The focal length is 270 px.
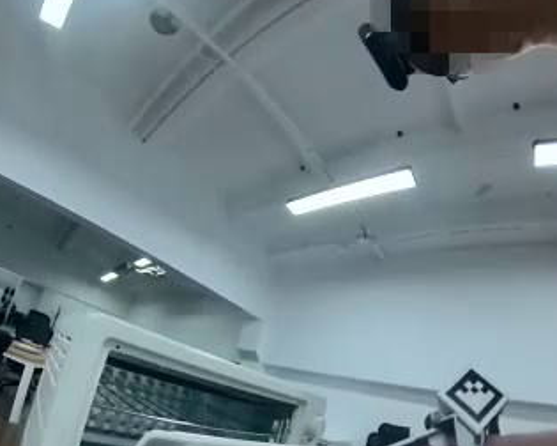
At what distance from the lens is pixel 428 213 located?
2991 mm

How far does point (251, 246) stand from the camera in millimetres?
3892

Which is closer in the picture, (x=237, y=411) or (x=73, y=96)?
(x=237, y=411)

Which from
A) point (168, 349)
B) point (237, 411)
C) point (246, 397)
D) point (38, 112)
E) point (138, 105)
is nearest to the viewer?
point (168, 349)

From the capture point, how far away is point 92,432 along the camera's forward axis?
27.2 centimetres

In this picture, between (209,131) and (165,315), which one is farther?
(165,315)

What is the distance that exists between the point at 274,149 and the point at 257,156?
220mm

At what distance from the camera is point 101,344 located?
0.546 feet

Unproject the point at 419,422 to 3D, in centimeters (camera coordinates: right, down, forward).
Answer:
(155.2, 176.6, 216.0)

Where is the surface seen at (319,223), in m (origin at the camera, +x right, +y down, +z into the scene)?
(0.503, 0.004, 3.527)

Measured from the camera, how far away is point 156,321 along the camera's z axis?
13.163 feet

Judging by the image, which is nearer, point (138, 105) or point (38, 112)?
point (38, 112)

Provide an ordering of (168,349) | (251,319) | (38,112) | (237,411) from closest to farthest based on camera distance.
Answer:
(168,349) → (237,411) → (38,112) → (251,319)

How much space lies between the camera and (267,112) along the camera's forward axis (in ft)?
8.811

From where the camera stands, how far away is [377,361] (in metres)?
2.680

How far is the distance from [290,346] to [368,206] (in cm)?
191.2

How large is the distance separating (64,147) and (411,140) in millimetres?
3216

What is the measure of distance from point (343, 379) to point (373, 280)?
4.048 ft

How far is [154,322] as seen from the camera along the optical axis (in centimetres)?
398.9

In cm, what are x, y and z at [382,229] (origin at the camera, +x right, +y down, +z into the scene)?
(122.8, 3.3, 332.5)

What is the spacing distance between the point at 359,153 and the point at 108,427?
2969 mm

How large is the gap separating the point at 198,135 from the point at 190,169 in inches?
21.27

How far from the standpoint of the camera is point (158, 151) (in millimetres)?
3048
